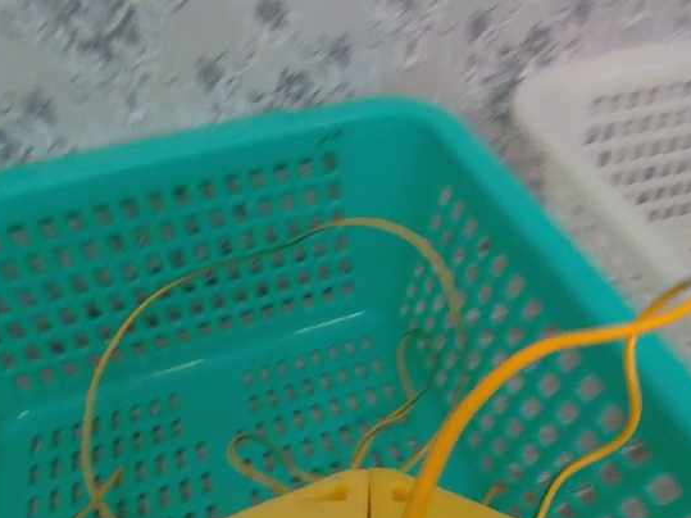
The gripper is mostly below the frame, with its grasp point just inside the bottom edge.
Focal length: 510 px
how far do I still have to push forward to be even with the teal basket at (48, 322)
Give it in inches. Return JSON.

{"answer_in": 5.0}

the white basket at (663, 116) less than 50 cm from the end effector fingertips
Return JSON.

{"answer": true}

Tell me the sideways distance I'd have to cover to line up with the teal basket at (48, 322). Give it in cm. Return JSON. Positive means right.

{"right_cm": -14.1}

